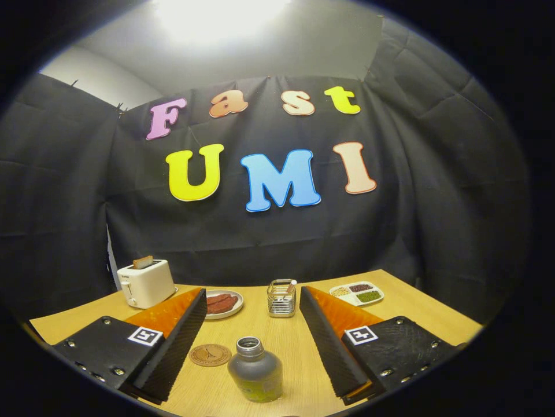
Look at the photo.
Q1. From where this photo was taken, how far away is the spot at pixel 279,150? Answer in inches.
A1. about 31.5 inches

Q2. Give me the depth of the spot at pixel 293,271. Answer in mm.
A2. about 750 millimeters

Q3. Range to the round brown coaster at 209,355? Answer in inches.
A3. about 8.8 inches

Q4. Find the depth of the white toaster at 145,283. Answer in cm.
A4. about 42.9 centimeters

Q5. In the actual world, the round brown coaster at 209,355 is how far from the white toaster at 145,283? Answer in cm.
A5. about 35.2 centimeters

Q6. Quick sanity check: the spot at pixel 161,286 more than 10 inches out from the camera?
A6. yes

